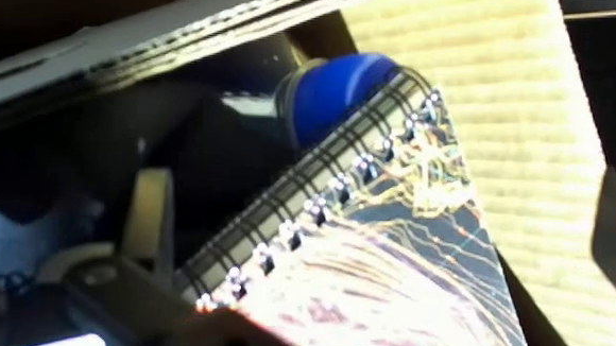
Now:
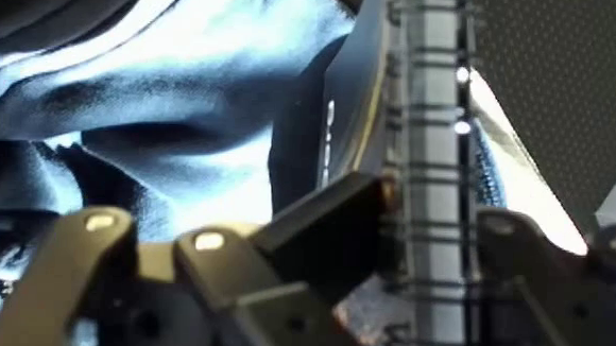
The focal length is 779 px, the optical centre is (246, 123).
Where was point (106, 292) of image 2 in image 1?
on the gripper
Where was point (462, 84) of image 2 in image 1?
moved
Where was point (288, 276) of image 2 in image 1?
on the gripper
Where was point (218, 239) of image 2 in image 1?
moved
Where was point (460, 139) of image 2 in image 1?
moved
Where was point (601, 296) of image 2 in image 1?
on the gripper
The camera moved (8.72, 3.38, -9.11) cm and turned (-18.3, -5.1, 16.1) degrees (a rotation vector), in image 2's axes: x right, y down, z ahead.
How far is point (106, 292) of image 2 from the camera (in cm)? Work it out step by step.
Match in image 1: it moves with the camera, so can't triangulate
Estimated depth ~ 11.3 cm
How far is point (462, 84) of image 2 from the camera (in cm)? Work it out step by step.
Match in image 1: it moved, so can't triangulate
Estimated depth ~ 12.7 cm
